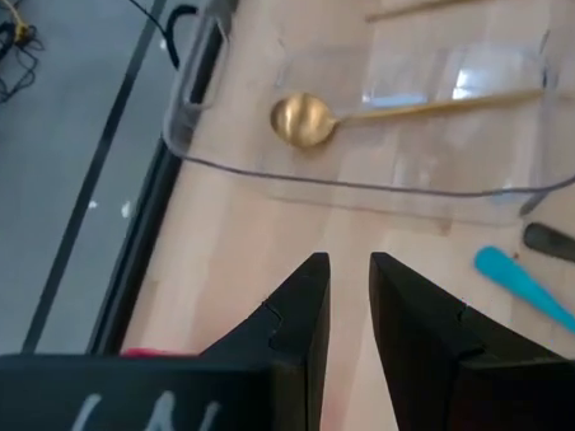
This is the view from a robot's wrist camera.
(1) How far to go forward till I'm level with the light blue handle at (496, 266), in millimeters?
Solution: 151 millimeters.
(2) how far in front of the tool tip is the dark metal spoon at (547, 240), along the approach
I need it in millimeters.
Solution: 153 millimeters.
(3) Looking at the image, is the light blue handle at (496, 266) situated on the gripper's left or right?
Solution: Right.
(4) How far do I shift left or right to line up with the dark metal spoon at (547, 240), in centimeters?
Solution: 14.6 centimeters to the right.
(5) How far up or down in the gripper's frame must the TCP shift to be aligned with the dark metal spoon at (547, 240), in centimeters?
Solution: 6.0 centimeters down.
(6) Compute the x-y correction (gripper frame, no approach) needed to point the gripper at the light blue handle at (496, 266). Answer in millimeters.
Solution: 114 millimeters to the right, then 78 millimeters down.
